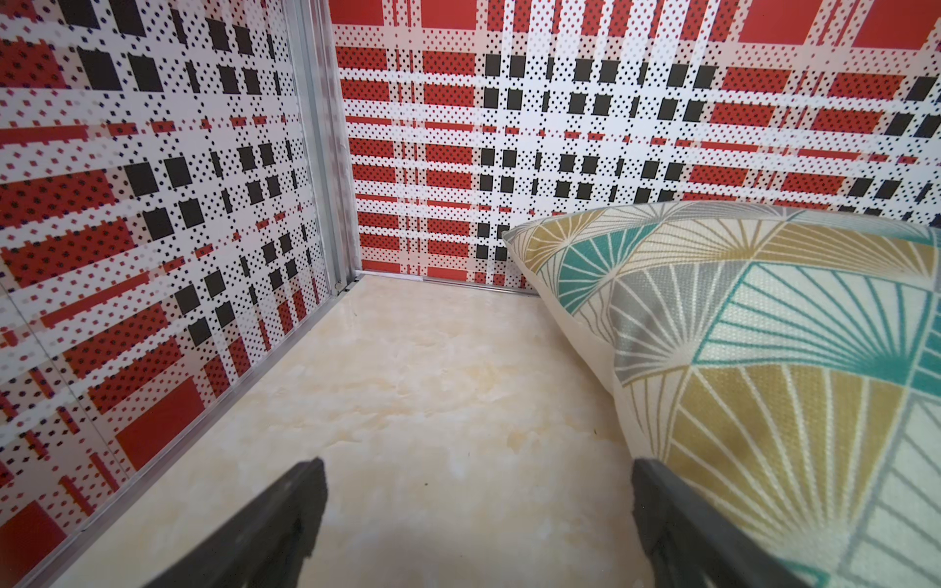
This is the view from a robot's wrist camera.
Q1. Does the end effector need a leftward or rightward shift to align with the pillow near (750, 321)? Tell me briefly.
A1. Right.

Q2. Can you tell how far the pillow near (750, 321) is from the camera? I need it in cm. Tell me briefly.
A2. Roughly 16.2 cm from the viewpoint.

